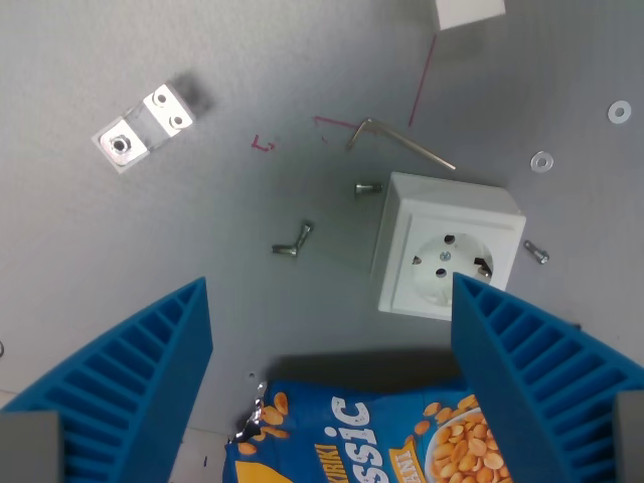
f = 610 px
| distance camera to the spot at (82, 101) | 29.4cm |
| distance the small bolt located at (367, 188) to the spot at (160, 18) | 12.6cm |
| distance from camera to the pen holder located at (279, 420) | pen holder not visible |
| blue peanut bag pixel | (352, 433) |
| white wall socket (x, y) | (443, 247) |
